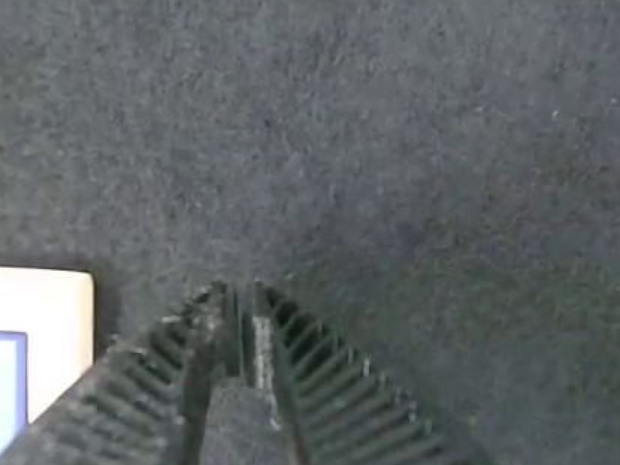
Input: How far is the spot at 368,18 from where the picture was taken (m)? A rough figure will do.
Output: approximately 0.13m
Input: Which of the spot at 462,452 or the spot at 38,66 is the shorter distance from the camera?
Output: the spot at 462,452
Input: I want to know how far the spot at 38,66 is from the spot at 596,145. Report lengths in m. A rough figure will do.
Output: approximately 0.11m
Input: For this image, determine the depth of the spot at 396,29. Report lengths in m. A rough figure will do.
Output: approximately 0.13m
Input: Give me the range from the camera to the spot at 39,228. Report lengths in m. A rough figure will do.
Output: approximately 0.13m
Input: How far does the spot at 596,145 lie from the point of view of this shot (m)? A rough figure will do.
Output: approximately 0.14m
